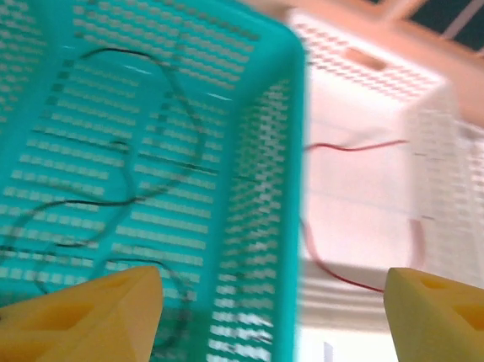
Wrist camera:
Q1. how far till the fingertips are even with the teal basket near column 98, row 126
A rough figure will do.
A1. About 9 inches, forward only.

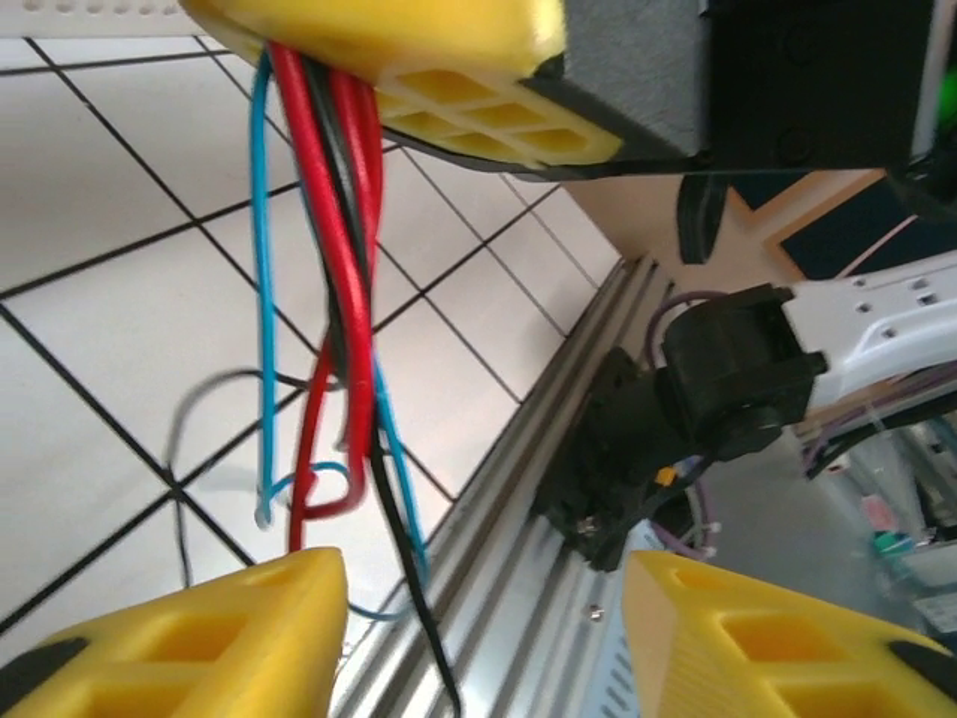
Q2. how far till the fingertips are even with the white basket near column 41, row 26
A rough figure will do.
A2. About 10 inches, forward only.

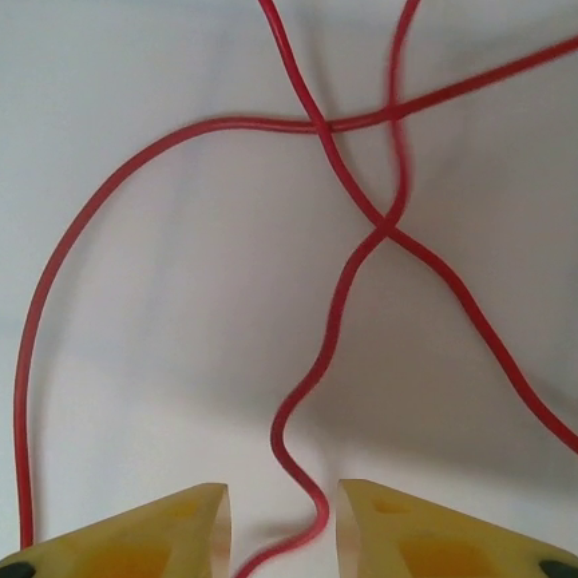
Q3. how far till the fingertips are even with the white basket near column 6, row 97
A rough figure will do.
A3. About 4 inches, forward only.

